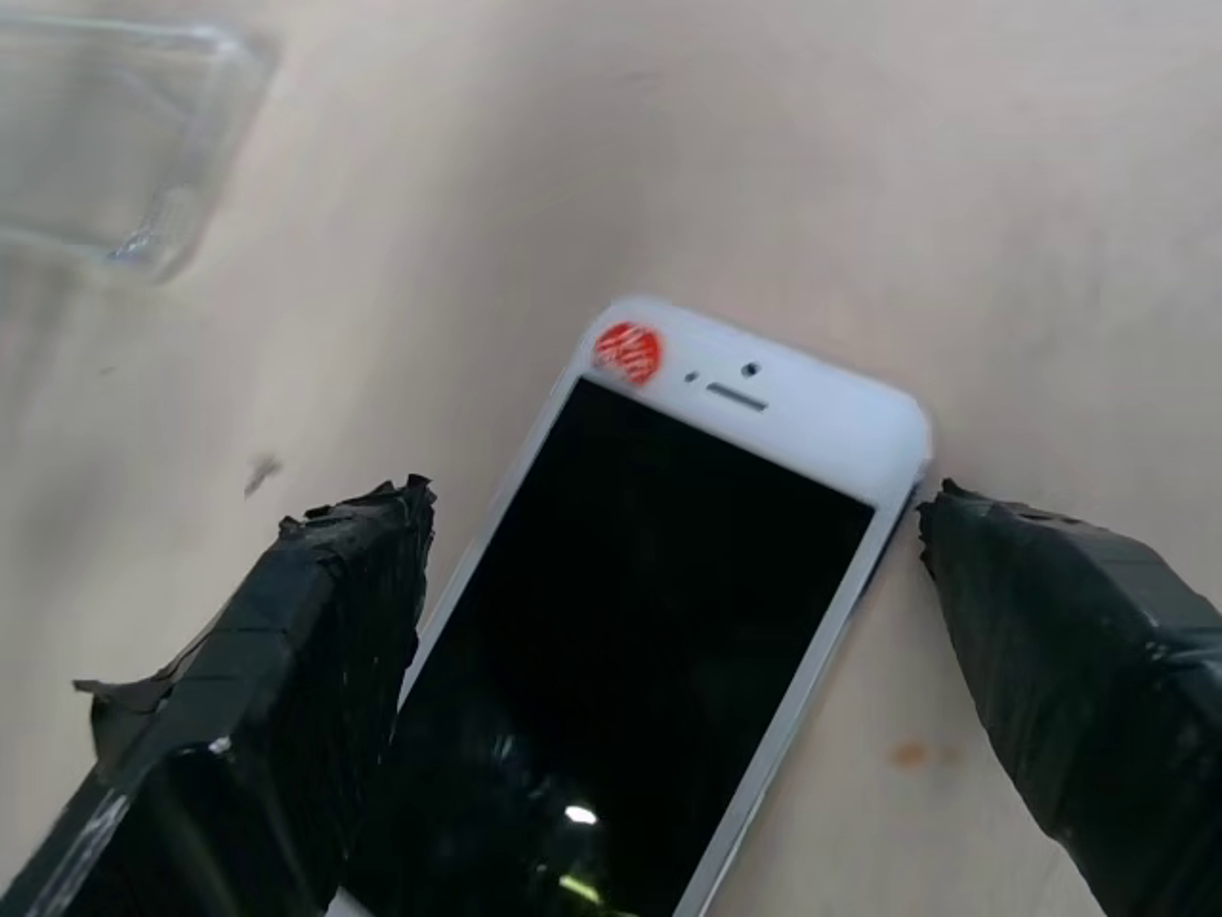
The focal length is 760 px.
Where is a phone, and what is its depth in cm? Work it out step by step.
Location: (783, 449)
Opposite edges: (459, 565), (794, 731)
Apparent span = sqrt((794 - 459)^2 + (731 - 565)^2) = 374 px
True span: about 6.1 cm
Distance = focal length * true span / apparent span = 760 * 6.1 / 374 = 12.4 cm
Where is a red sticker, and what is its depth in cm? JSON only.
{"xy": [631, 348], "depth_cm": 13.0}
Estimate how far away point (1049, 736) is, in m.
0.072
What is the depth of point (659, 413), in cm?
12.5
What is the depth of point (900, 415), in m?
0.111
